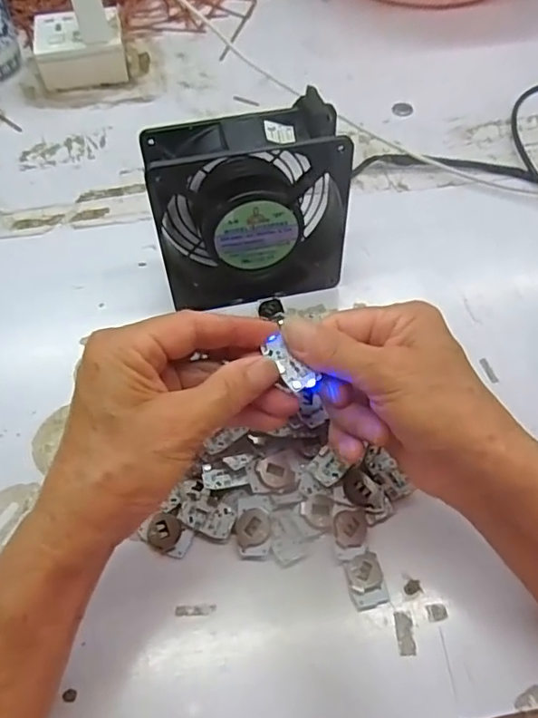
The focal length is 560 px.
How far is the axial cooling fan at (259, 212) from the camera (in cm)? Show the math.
Edges: (150, 208), (353, 161)
Physical span ≈ 13.6 cm
Span in the image = √((353 − 150)² + (208 − 161)²) = 208 px
Distance = focal length × physical span ÷ span in the image = 560 × 13.6 ÷ 208 = 36.6 cm
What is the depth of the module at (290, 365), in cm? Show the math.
Edges: (264, 341), (314, 391)
Physical span ≈ 3.3 cm
Span in the image = √((314 − 264)² + (391 − 341)²) = 71 px
Distance = focal length × physical span ÷ span in the image = 560 × 3.3 ÷ 71 = 26.0 cm
